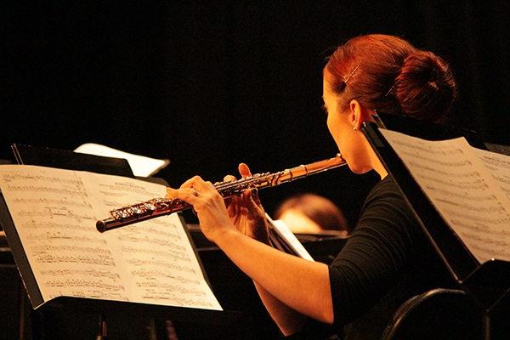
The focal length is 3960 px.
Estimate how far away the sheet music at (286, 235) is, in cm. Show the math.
Edges: (266, 213), (307, 260)
Real size: about 11.3 cm
Size in pixels = sqrt((307 - 266)^2 + (260 - 213)^2) = 62 px
Depth = focal length * real size / size in pixels = 3960 * 11.3 / 62 = 721.7 cm
